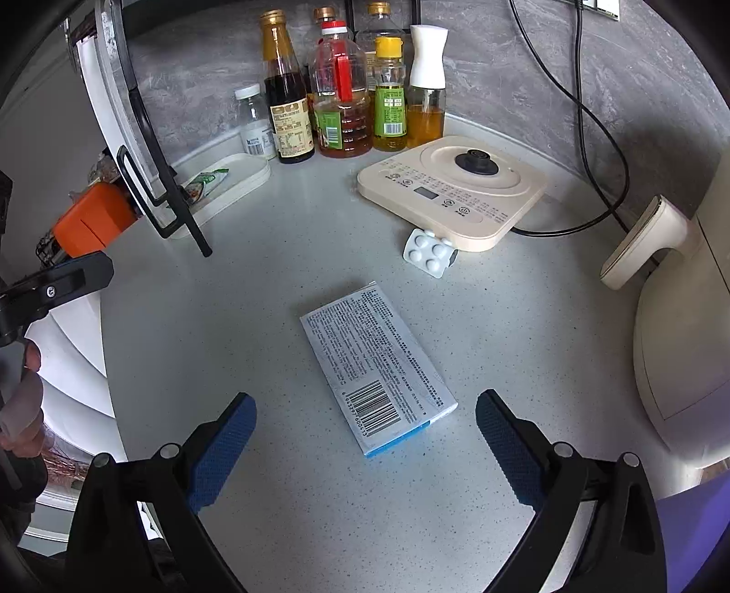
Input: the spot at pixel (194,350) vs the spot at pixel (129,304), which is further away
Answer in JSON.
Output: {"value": "spot at pixel (129,304)"}
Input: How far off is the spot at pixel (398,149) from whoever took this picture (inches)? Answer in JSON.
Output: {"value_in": 14.8}
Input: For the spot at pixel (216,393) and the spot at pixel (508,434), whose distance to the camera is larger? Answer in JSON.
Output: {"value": "spot at pixel (216,393)"}
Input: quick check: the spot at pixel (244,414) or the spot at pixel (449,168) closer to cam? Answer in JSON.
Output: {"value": "spot at pixel (244,414)"}
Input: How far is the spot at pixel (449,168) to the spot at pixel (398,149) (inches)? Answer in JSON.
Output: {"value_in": 4.9}
